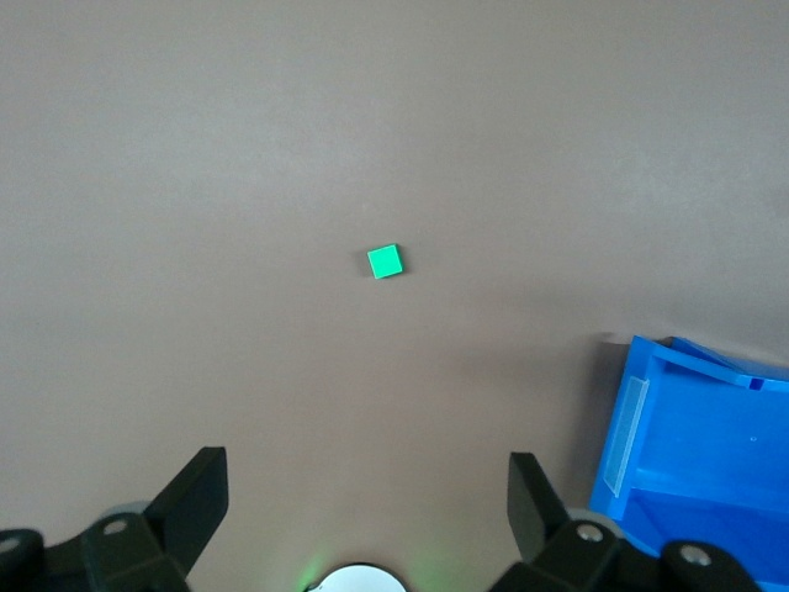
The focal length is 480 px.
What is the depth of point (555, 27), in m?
0.56
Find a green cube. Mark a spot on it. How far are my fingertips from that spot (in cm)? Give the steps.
Where the fingertips would meet: at (368, 482), depth ~ 16.4 cm
Green cube: at (385, 259), depth ~ 58.9 cm
Forward = object depth - fingertip depth = 58.9 - 16.4 = 42.5 cm
Right of the fingertips ~ -0.6 cm
Down from the fingertips ~ -11.3 cm
Straight-line distance = sqrt(forward**2 + right**2 + down**2) = sqrt(42.5**2 + (-0.6)**2 + (-11.3)**2) = 44.0 cm
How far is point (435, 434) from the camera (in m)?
0.66
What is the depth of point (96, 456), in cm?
68.9
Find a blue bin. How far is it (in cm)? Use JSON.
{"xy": [694, 465], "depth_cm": 63.9}
